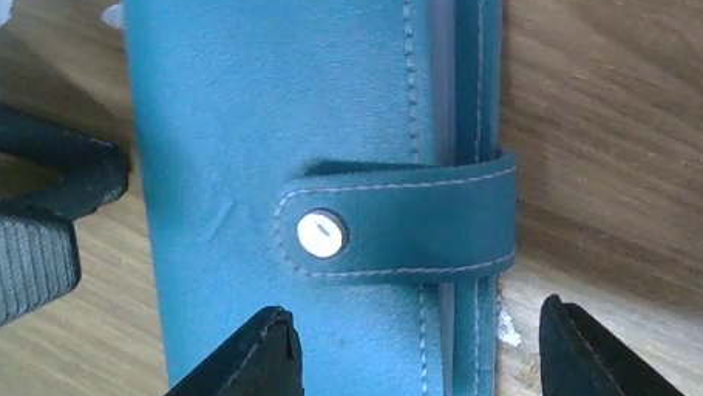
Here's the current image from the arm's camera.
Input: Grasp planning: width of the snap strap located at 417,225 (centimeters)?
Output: ~2.1 cm
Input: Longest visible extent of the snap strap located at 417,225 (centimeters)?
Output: ~4.5 cm
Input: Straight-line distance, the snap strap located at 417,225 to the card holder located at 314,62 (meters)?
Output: ~0.035 m
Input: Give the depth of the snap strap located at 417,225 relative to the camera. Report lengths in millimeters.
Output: ~109 mm
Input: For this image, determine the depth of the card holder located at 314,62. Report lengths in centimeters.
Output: ~11.2 cm
